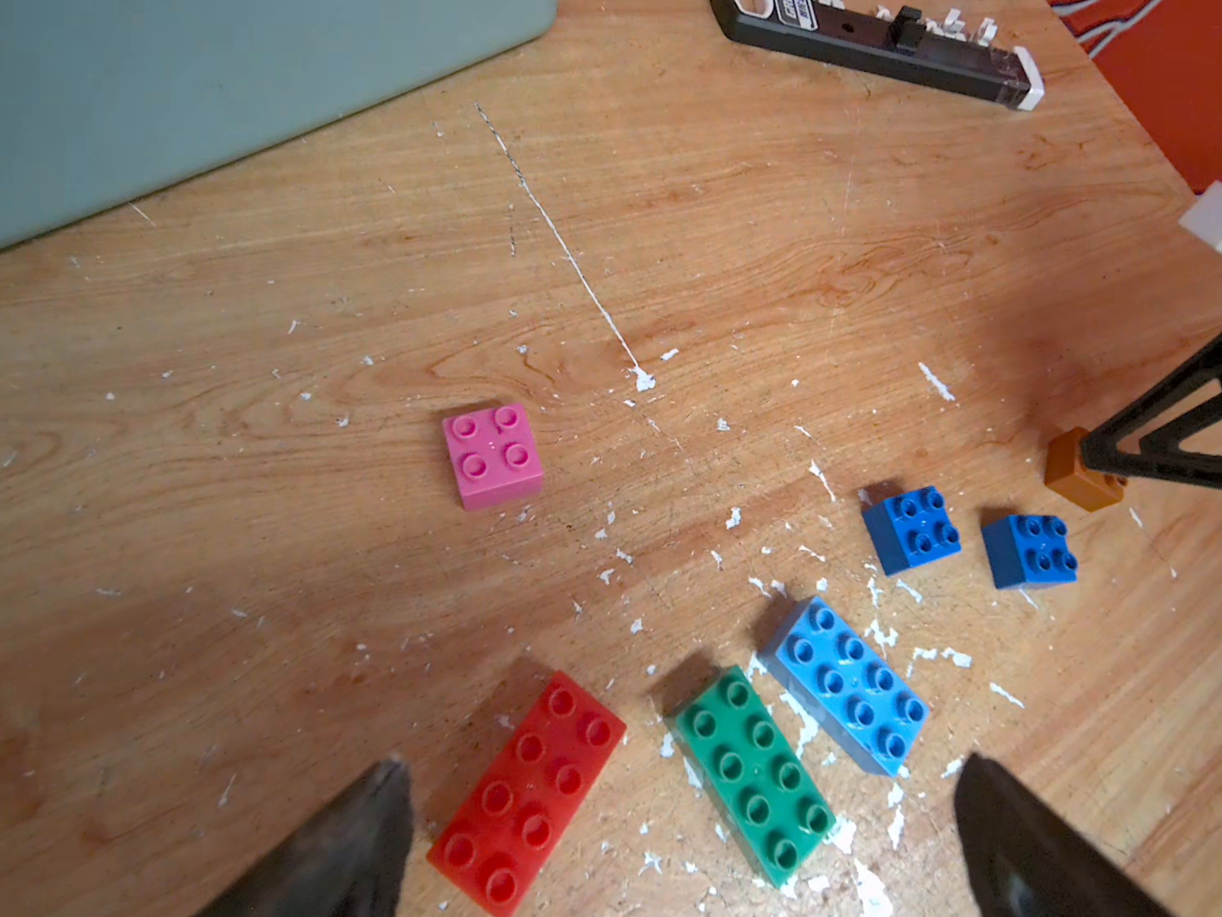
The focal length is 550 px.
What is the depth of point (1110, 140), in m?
0.472
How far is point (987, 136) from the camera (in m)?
0.425
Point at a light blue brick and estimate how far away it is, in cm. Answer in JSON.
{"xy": [849, 682], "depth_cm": 22.4}
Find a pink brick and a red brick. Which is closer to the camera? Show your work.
Pink brick: at (493, 454), depth ≈ 21.7 cm
Red brick: at (528, 792), depth ≈ 18.1 cm
Comparison: 18.1 < 21.7
Closer to the camera: red brick
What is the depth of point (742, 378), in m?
0.284
